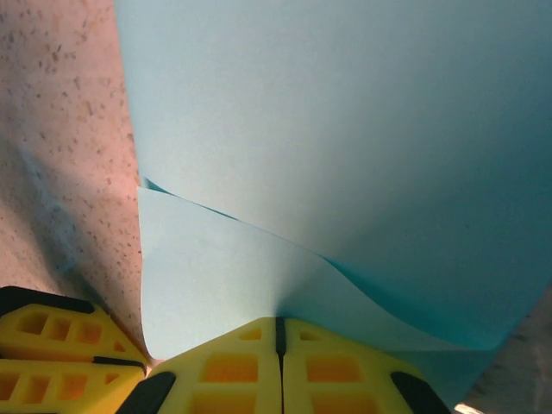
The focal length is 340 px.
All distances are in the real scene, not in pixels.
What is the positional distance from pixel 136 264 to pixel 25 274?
0.162 meters

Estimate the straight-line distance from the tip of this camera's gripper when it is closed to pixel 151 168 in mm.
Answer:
60

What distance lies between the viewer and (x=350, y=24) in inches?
2.16

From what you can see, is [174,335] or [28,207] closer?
[174,335]

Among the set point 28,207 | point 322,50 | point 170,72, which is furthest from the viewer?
point 28,207

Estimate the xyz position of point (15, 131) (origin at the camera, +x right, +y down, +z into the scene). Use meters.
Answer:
(-0.118, -0.036, 0.151)

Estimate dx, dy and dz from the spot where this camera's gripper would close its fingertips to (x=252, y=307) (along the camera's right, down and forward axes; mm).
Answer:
(-8, -7, 2)

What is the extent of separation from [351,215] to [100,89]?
86mm

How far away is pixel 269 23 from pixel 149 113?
0.141 ft

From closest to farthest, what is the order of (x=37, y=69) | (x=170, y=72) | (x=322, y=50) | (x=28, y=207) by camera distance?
(x=322, y=50) < (x=170, y=72) < (x=37, y=69) < (x=28, y=207)

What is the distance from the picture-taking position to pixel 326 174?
0.067 meters

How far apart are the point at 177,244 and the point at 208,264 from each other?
0.013 meters

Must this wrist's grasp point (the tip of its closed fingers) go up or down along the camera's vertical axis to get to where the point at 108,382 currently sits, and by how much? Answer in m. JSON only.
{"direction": "down", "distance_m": 0.040}

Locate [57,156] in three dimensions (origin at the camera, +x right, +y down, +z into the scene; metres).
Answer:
(-0.090, -0.022, 0.136)

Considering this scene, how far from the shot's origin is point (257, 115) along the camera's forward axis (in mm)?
71

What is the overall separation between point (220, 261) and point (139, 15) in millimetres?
64

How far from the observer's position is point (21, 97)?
0.442 ft

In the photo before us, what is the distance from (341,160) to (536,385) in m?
0.054

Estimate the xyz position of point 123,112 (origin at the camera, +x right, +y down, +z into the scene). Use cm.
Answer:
(-4.6, -2.9, 10.0)

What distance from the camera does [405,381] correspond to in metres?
0.059

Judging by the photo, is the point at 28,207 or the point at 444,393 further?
the point at 28,207

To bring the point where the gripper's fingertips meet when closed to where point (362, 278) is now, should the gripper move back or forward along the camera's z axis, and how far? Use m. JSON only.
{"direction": "back", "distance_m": 0.022}

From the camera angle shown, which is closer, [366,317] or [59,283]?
[366,317]

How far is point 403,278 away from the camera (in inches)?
2.61

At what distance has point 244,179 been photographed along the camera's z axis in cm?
7.9

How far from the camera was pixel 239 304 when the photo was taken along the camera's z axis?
0.319ft

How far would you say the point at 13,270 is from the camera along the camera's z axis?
251 mm
